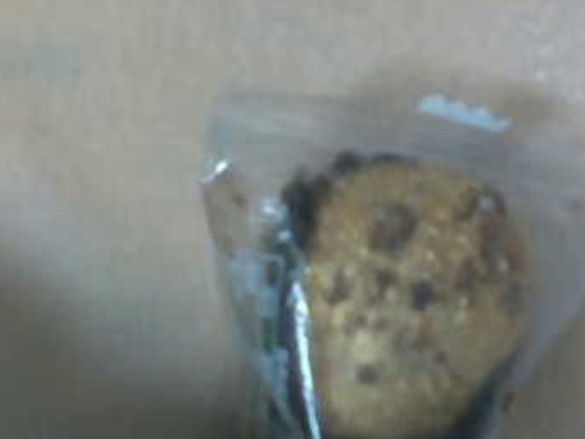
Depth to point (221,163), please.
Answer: 14.7 cm
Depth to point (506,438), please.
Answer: 15.7 cm
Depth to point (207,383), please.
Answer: 15.6 cm
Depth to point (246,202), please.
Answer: 14.4 cm
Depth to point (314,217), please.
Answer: 12.1 cm
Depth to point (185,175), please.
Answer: 15.0 cm
